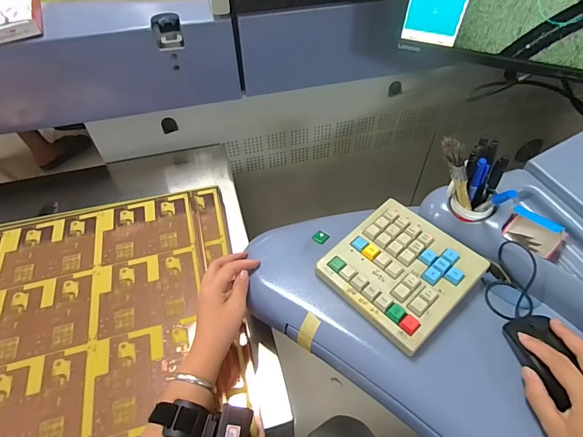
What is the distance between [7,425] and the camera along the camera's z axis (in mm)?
430

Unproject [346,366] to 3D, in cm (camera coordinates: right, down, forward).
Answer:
(6.7, 17.9, 44.4)

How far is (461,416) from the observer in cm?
39.1

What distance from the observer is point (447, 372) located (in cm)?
41.0

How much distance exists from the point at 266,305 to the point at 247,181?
631 mm

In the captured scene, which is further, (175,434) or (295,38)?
(295,38)

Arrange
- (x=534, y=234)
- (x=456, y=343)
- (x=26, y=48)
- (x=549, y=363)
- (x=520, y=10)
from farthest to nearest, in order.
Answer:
(x=26, y=48)
(x=520, y=10)
(x=534, y=234)
(x=456, y=343)
(x=549, y=363)

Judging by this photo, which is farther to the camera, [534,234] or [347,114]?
[347,114]

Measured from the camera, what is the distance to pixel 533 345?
15.28 inches

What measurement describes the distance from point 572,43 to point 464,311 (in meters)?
0.426

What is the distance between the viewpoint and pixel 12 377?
1.519 feet

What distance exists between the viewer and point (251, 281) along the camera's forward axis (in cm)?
50.0

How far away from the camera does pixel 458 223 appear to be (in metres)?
0.517

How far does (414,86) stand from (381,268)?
0.601 m

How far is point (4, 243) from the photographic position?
59.5 cm

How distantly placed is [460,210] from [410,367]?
0.738ft

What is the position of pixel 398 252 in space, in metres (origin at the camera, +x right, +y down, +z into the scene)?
(0.140, 0.044, 0.477)

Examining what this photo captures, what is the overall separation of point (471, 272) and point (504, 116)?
2.546 ft

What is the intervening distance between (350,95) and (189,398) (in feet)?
2.374

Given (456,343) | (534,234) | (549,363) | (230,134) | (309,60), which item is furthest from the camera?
(230,134)

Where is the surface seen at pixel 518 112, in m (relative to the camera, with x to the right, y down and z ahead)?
(0.633, -0.297, 1.020)

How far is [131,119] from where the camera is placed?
766 mm

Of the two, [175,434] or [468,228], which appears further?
[468,228]
